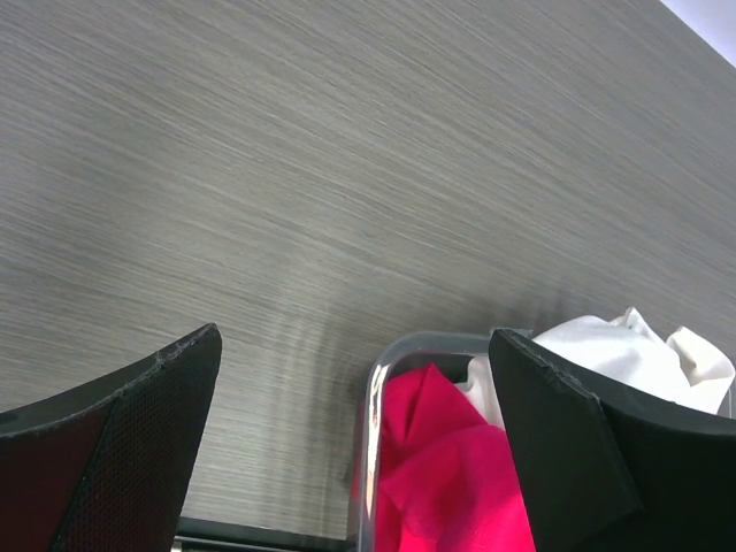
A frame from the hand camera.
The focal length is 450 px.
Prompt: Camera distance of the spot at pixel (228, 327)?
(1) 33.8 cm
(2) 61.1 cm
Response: (1)

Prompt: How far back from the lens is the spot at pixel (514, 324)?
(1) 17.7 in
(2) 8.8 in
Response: (1)

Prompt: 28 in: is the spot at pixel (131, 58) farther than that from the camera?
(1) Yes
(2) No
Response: (2)

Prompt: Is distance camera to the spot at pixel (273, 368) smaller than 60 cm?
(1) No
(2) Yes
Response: (2)

